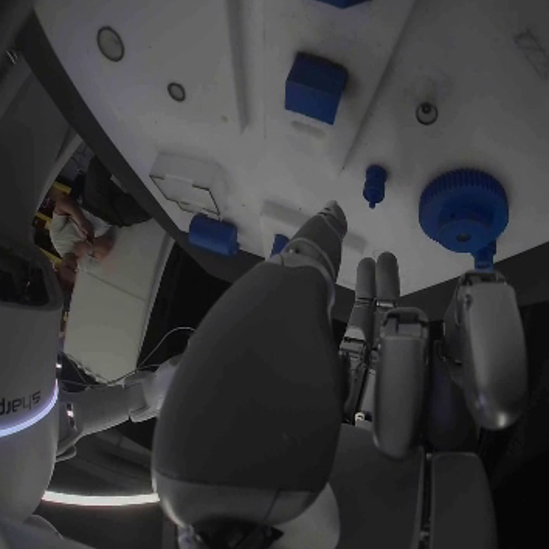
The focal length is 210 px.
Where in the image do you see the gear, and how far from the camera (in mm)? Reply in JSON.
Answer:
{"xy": [462, 210], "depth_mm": 90}

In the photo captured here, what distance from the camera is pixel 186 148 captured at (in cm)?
16.4

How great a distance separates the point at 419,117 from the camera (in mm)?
65

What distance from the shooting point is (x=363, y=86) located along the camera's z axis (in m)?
0.073

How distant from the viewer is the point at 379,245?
19.5 cm

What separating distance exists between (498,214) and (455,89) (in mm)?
70

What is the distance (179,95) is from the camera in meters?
0.107

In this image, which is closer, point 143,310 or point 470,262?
point 470,262

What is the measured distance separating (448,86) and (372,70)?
0.116ft

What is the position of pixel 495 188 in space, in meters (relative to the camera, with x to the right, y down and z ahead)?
(0.120, -0.044, 0.072)

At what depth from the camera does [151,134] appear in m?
0.157

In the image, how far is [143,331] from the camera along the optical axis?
137.0 cm

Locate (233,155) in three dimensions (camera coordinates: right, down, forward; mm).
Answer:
(-34, -74, 158)

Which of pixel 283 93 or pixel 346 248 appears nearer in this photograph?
pixel 283 93

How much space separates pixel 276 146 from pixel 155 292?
5.351ft

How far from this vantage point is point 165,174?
173 mm

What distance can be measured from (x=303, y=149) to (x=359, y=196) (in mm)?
57

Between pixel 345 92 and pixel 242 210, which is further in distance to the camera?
pixel 242 210
